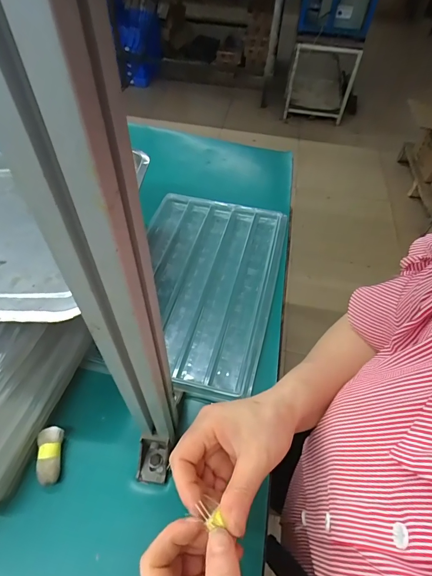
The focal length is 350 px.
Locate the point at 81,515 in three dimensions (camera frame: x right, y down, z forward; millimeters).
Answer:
(-130, 220, 336)

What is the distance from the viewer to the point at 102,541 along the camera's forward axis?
0.327 metres

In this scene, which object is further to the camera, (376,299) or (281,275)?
(281,275)

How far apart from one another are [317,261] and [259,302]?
1.147 metres

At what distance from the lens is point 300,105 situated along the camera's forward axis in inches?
95.57

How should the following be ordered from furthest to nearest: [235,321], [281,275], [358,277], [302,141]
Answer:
[302,141], [358,277], [281,275], [235,321]

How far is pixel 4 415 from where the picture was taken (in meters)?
0.328

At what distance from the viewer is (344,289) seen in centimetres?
148.7

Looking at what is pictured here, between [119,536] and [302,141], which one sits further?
[302,141]

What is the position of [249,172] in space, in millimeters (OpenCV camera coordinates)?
(67, -229, 690)

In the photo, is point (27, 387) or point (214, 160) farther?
point (214, 160)

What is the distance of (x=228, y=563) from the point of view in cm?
19.9

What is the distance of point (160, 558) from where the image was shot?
21.1cm

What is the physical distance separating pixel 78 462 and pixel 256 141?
7.374 ft

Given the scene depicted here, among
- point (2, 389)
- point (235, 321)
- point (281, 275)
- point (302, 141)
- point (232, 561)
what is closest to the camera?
point (232, 561)

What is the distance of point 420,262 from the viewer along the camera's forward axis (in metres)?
0.319

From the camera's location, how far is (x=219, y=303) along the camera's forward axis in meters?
0.471

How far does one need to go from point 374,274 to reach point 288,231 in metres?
1.200

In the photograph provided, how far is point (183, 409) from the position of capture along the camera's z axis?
391 millimetres

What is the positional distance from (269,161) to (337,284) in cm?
92.5

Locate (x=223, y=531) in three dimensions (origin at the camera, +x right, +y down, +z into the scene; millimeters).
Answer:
(5, 149, 213)

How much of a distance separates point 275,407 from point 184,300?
22.8 cm

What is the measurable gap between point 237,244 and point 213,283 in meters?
0.082
